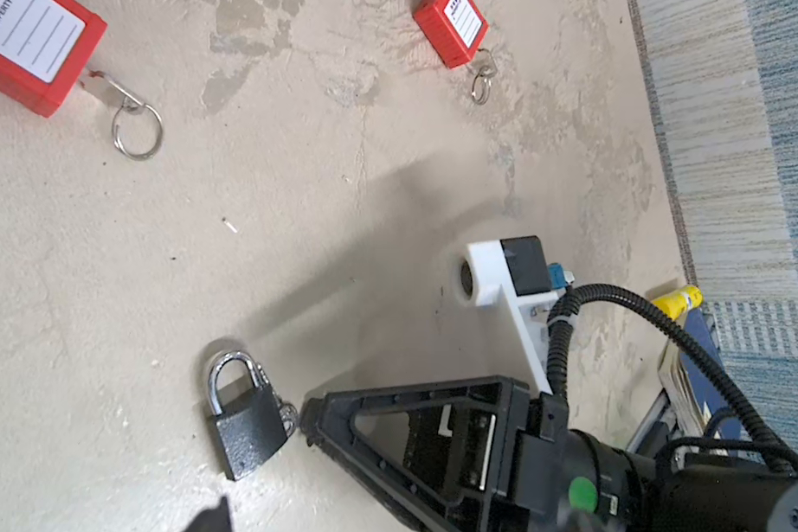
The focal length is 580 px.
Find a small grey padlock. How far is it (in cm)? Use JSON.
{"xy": [254, 425], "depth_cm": 26.5}
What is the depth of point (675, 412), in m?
0.63
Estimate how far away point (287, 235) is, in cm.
30.2
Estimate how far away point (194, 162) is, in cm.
27.0
